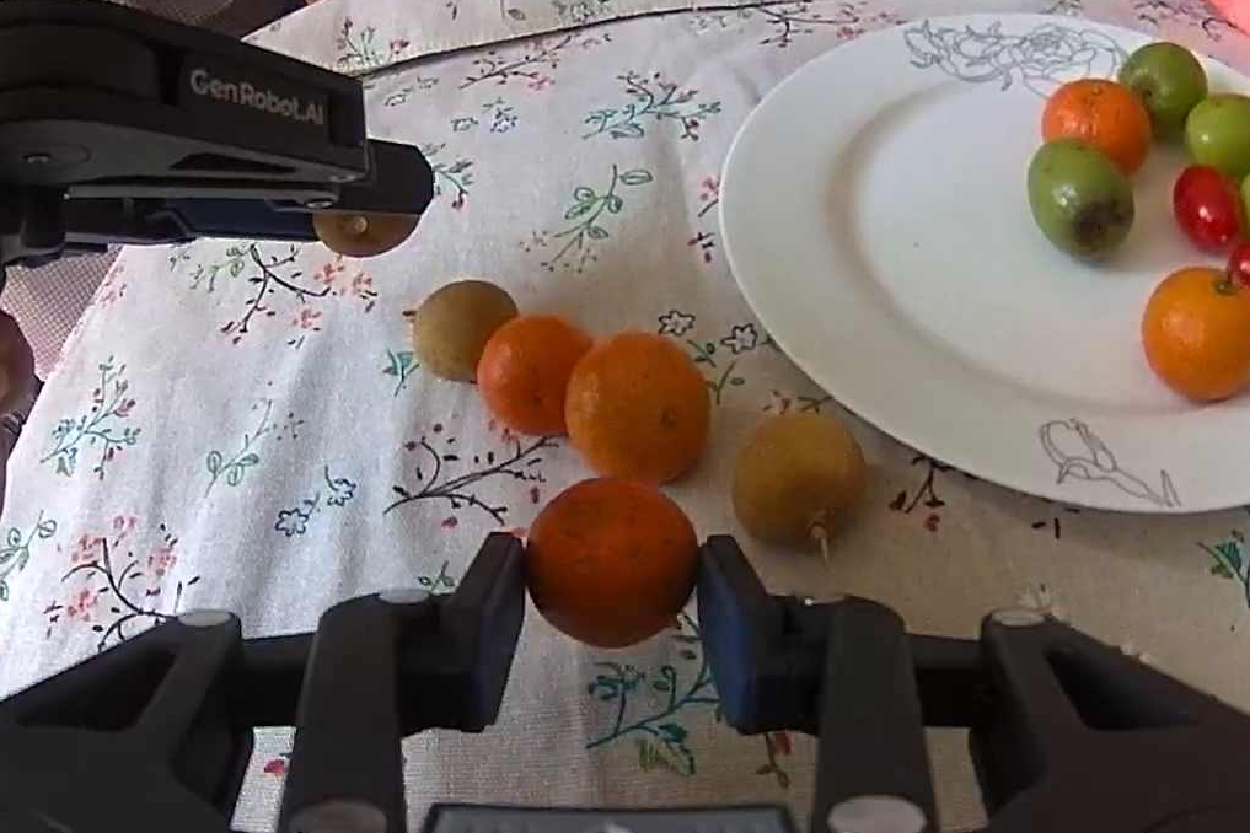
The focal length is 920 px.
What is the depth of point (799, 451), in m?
0.181
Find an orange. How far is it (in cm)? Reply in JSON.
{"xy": [615, 554], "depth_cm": 12.7}
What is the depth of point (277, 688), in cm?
8.8
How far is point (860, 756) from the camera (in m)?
0.066
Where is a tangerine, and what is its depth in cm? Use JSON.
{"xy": [1106, 116], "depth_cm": 22.4}
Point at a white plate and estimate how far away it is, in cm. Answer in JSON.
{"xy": [888, 250], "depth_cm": 23.8}
